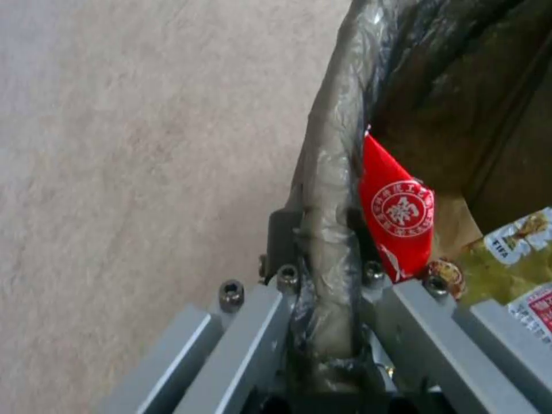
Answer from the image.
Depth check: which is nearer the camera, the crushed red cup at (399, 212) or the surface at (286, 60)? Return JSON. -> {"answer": "crushed red cup at (399, 212)"}
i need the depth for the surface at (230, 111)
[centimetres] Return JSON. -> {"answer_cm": 39.0}
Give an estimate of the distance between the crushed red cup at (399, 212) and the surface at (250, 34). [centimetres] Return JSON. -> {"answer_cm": 33.6}
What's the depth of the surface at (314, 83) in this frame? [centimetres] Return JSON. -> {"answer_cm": 41.1}
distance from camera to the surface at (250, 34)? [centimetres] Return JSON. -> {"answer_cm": 42.7}
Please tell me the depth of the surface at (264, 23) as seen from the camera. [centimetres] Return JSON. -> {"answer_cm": 43.4}
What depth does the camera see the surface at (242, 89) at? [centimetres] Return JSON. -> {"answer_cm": 40.1}
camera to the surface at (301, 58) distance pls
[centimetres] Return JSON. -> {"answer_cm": 42.1}
